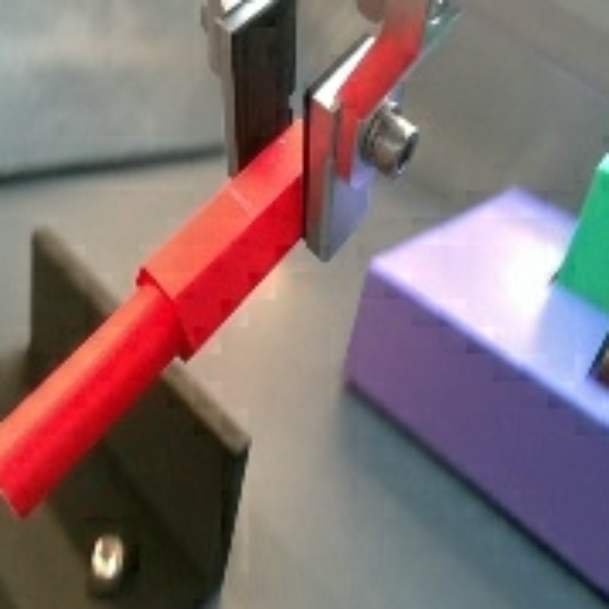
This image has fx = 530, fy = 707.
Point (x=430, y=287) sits 26cm from the camera.
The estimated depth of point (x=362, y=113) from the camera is 11cm.
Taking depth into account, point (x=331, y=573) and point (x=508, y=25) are 17cm apart.
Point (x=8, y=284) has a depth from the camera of 26cm.
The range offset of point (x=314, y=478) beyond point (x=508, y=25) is 17cm.
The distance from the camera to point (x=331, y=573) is 19cm.
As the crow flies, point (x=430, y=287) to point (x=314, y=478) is 9cm.
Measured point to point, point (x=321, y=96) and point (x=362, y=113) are 1cm apart.
